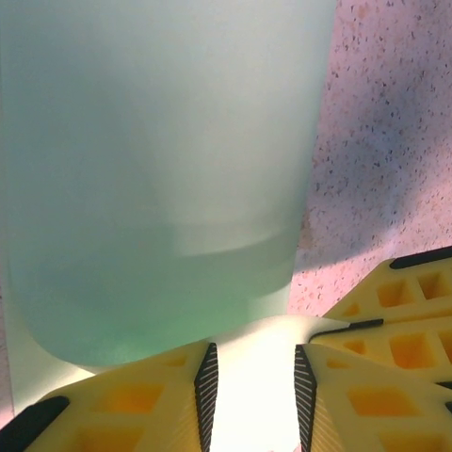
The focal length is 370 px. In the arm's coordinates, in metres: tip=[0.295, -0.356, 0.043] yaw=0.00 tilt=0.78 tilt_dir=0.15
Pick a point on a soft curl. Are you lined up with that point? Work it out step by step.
Soft curl: pixel (158, 169)
Going straight down, the gripper lands at: (187, 309)
Offset right in the image ≈ -0.005 m
Offset up in the image ≈ 0.045 m
Image right, in the arm's axes = (cos(yaw), sin(yaw)) = (cos(0.00), sin(0.00)) = (1.000, 0.000)
Image up, in the arm's axes = (-sin(yaw), cos(yaw)) = (0.000, 1.000)
Move = offset right × image right + offset up × image up = -0.005 × (1.000, 0.000) + 0.045 × (0.000, 1.000) = (-0.005, 0.045) m
New position = tip + move = (0.295, -0.356) + (-0.005, 0.045) = (0.290, -0.311) m
Distance to move = √((-0.005)² + 0.045²) = 0.045 m
Lined up (within 0.02 m)? 0.045 ≥ 0.02, so no
